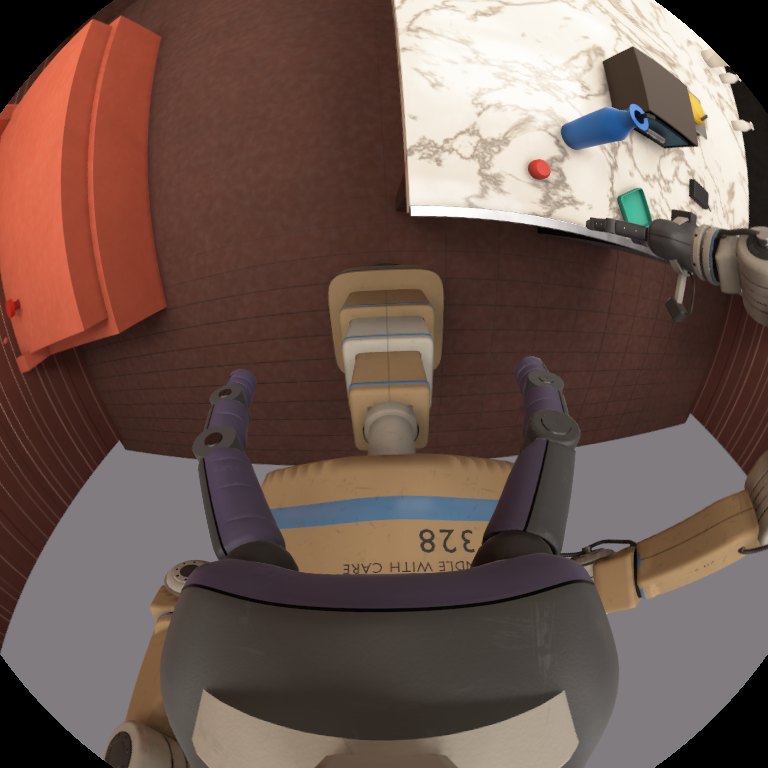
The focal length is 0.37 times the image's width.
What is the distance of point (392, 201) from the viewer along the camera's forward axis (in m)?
1.130

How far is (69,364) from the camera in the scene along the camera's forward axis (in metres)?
1.324

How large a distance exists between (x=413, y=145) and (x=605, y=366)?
194.7 cm

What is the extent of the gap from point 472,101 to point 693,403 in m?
3.570

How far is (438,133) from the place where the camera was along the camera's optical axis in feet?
1.108

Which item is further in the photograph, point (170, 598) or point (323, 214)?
point (323, 214)

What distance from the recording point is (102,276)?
2.668 feet

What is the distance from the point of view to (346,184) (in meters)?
1.083

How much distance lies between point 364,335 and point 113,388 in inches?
96.79

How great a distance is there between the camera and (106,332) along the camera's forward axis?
3.157 feet

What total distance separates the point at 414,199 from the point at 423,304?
531mm

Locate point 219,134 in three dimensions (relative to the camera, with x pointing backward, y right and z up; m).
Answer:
(-0.872, -0.848, 1.287)

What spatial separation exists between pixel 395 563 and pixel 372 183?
1392mm

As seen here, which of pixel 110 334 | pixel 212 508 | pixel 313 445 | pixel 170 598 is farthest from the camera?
pixel 313 445

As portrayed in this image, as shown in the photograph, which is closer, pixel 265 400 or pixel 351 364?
pixel 351 364

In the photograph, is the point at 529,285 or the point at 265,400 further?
the point at 265,400

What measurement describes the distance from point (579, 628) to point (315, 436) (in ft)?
6.265

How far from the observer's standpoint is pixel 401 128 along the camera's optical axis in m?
0.932

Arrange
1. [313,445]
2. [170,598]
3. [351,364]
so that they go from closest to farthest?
1. [170,598]
2. [351,364]
3. [313,445]

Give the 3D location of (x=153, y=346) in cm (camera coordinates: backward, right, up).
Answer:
(-148.2, -158.3, 25.8)

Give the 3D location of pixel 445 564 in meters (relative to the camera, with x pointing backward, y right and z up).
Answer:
(-0.270, 0.069, -0.204)

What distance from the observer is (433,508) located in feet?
1.061

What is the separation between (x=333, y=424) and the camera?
1787 millimetres
